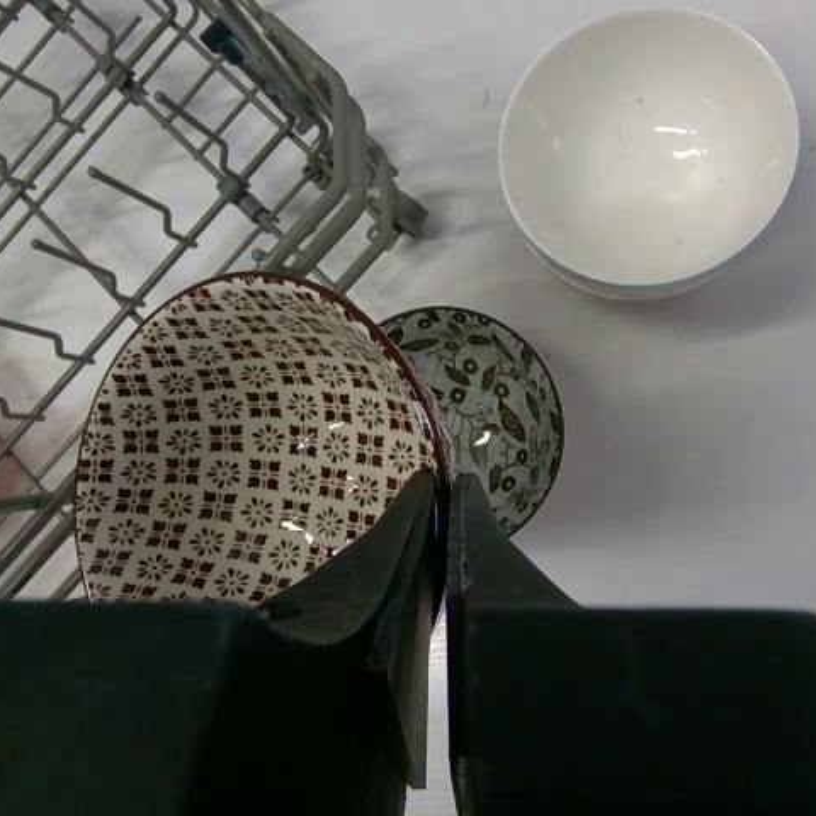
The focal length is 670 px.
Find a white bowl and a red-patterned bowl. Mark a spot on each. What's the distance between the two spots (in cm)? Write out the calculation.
White bowl: at (650, 131), depth ≈ 30.5 cm
Red-patterned bowl: at (260, 420), depth ≈ 20.9 cm
Difference across the image ≈ 19.6 cm
Depth difference = 30.5 - 20.9 = 9.6 cm
Total distance = √(difference across the image² + depth difference²) = √(19.6² + 9.6²) = 21.8 cm
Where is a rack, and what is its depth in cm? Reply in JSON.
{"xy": [113, 157], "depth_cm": 41.2}
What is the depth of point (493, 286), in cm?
36.8
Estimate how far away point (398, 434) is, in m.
0.197
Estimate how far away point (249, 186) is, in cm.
36.9
